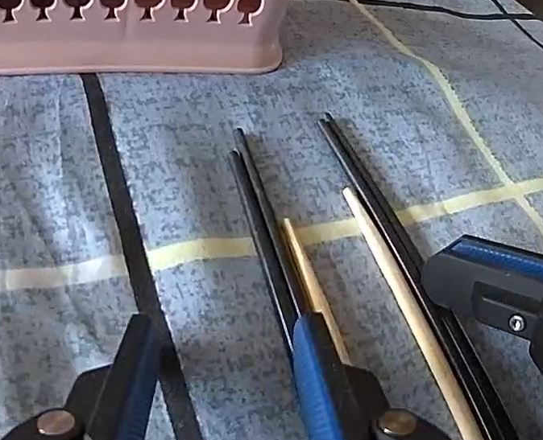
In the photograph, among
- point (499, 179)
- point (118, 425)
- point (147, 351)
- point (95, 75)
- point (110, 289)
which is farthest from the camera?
point (499, 179)

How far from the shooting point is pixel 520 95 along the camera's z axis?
0.26 m

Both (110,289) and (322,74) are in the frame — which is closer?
(110,289)

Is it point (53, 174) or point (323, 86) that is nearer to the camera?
point (53, 174)

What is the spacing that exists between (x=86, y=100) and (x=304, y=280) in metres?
0.10

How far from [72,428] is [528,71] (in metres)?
0.33

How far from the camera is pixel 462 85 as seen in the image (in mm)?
245

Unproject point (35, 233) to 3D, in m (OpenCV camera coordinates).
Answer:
(-0.070, 0.005, 0.136)

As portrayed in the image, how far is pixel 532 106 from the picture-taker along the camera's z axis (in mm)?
259

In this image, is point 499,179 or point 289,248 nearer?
point 289,248

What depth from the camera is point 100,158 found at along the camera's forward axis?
159mm

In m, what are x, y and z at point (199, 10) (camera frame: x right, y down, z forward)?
(-0.028, -0.084, 0.185)

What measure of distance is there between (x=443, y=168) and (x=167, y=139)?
11.5 centimetres

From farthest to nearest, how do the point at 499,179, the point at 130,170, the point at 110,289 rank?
the point at 499,179 → the point at 130,170 → the point at 110,289

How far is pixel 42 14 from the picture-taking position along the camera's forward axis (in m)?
0.17

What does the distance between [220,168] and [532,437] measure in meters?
0.14

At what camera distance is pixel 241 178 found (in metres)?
0.17

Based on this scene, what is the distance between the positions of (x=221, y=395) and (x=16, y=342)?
2.21 inches

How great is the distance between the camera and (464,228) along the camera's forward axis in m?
0.19

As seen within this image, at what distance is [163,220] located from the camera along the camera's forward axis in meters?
0.15

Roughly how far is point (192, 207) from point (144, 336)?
58mm

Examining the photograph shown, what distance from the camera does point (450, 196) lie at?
196 millimetres

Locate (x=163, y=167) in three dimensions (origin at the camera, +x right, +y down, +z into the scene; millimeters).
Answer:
(-36, -17, 163)
